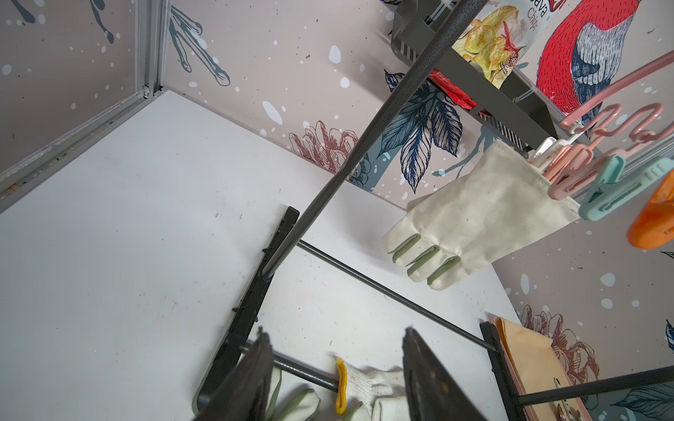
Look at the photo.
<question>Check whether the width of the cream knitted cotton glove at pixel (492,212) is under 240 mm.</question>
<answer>Yes</answer>
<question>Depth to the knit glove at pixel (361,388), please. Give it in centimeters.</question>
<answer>About 33.5 cm</answer>
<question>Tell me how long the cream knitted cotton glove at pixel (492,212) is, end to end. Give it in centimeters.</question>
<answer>About 23.3 cm</answer>
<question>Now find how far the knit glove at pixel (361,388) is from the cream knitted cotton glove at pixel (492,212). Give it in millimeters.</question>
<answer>About 291 mm</answer>
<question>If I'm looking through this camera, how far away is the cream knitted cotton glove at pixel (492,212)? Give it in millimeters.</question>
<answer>About 318 mm</answer>
